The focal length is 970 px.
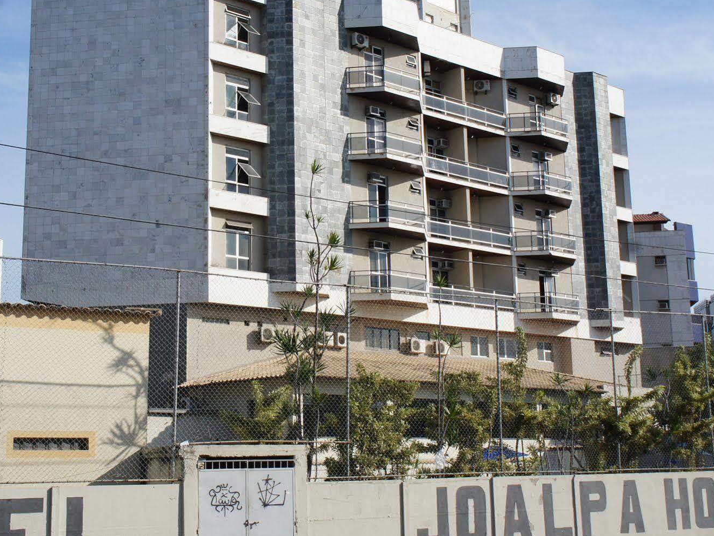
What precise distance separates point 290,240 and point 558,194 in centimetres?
1666

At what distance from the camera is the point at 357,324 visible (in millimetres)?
38540

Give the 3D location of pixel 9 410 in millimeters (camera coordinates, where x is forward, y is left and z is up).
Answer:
(21313, 7693, -3160)

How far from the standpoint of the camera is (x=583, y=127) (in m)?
51.6

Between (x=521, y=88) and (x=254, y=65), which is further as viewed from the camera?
(x=521, y=88)

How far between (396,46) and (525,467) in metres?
25.7

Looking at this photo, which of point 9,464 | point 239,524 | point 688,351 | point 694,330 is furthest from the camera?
point 694,330

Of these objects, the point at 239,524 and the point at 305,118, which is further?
the point at 305,118

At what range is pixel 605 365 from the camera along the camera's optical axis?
1919 inches

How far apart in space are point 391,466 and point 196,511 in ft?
20.4

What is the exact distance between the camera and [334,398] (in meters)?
27.4

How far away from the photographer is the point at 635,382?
1894 inches

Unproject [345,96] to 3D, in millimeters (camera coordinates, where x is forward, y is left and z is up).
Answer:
(40746, 479, 7193)

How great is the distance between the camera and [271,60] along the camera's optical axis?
127ft

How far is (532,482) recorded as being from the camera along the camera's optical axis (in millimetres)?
18762

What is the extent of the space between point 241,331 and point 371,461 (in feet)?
49.8

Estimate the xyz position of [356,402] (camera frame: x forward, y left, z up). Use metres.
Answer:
(20.89, 0.02, -2.87)

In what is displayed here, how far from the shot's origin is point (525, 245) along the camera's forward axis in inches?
1843

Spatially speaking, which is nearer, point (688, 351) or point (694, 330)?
point (688, 351)

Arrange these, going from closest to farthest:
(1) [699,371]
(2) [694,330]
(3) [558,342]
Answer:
(1) [699,371] → (3) [558,342] → (2) [694,330]

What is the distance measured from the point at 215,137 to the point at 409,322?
11.0 metres

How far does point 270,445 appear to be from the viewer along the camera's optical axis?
1597 cm

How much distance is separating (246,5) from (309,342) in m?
20.4
